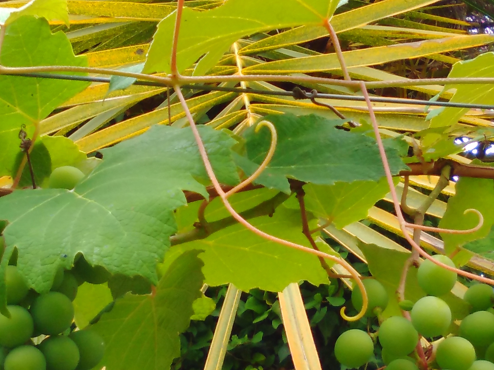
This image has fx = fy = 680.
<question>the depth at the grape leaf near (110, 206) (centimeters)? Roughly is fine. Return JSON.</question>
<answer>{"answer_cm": 25}</answer>
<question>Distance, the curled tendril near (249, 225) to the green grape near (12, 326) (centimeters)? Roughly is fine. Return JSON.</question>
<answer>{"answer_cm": 9}</answer>
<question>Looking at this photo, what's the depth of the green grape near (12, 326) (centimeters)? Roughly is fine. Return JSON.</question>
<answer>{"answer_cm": 24}</answer>
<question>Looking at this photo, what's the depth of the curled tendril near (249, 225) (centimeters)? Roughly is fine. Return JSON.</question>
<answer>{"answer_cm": 25}</answer>
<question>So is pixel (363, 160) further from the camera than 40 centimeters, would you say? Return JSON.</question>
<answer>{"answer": false}</answer>
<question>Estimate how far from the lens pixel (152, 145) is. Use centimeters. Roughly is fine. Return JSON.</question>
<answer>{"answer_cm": 28}</answer>
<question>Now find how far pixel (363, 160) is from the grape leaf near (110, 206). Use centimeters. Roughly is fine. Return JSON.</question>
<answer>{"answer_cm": 11}</answer>
